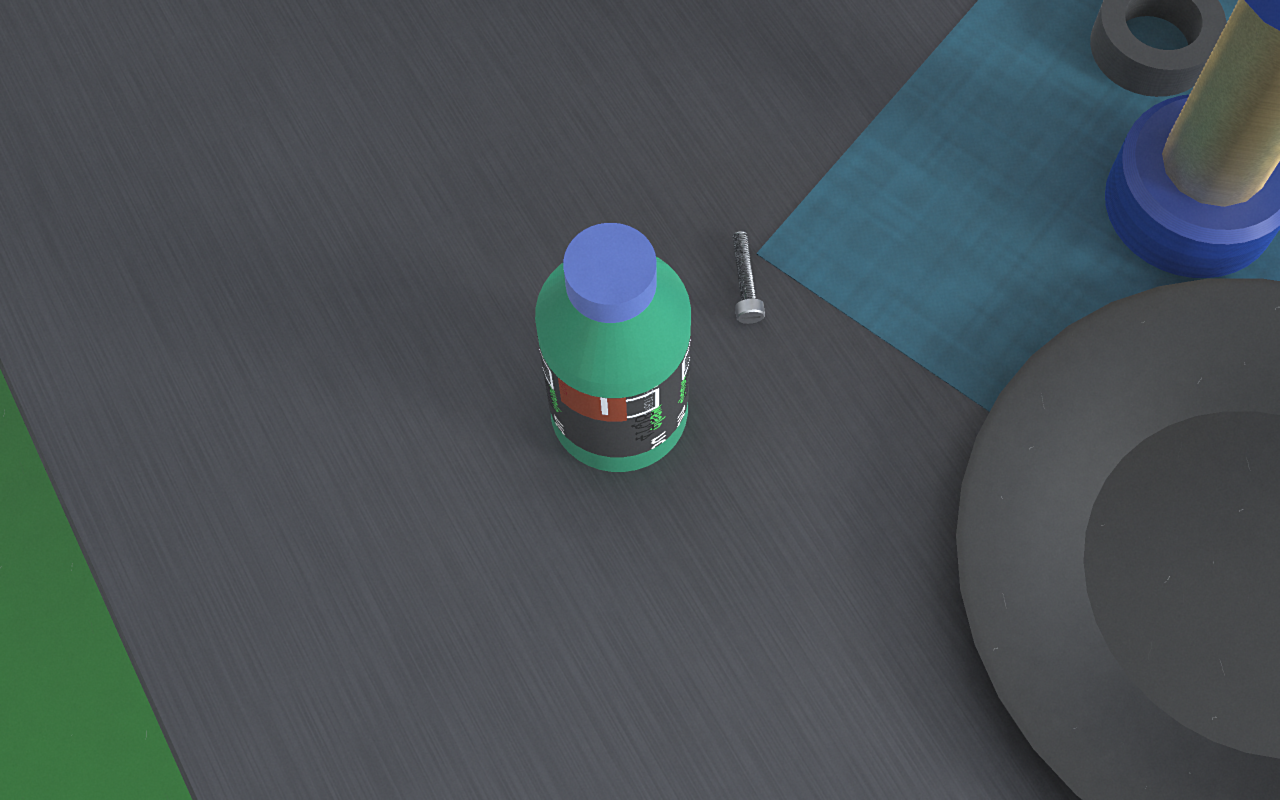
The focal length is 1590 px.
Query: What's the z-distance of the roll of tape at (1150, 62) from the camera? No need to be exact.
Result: 0.65 m
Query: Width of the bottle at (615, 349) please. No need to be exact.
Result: 0.05 m
